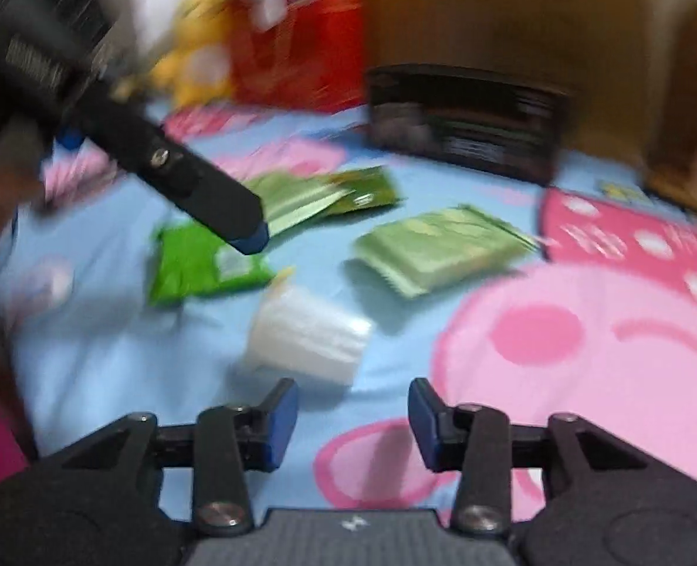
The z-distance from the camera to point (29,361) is 190 mm.
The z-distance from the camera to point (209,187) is 181 mm.
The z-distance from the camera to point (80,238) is 297 mm.
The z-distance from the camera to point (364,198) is 289 mm.
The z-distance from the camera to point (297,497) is 133 mm.
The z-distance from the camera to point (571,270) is 212 mm.
